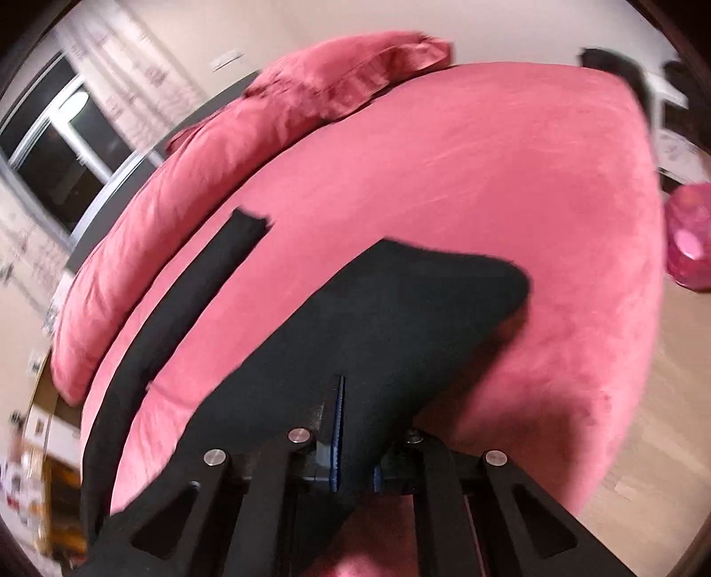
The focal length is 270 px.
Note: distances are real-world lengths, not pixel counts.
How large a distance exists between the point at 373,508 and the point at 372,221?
0.749 ft

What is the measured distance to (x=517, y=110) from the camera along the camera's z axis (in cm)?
25.7

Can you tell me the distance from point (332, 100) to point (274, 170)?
0.765 feet

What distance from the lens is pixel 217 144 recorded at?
20.12 inches

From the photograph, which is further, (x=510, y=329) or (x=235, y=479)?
(x=510, y=329)

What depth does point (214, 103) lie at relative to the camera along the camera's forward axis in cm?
125.8

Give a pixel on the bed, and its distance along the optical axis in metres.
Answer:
(489, 178), 0.208 metres

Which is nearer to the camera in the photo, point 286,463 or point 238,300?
point 286,463

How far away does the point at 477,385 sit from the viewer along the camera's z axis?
0.126 m

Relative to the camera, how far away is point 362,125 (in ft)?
1.427

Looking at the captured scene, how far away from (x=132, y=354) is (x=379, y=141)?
1.644 ft

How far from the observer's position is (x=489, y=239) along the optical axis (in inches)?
6.89

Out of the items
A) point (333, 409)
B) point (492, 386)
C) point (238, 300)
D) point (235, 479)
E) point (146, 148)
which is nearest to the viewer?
point (235, 479)

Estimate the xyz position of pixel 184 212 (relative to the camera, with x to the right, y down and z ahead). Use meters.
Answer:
(-0.401, -0.225, 0.525)

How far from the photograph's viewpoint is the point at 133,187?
1.196 meters

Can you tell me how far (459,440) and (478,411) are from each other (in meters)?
0.017

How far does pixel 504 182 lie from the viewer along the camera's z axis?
7.75 inches

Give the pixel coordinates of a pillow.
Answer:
(356, 67)

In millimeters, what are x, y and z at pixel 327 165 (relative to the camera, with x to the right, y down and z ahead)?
(-41, -219, 378)
